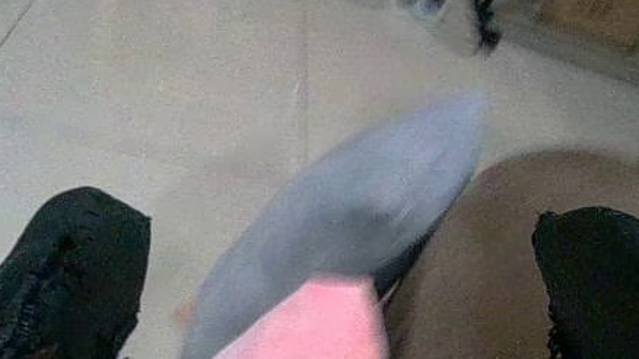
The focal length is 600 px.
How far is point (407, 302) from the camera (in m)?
0.445
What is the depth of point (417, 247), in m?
0.501
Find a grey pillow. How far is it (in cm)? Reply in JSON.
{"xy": [342, 209], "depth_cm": 47.7}
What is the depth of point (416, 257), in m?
0.502
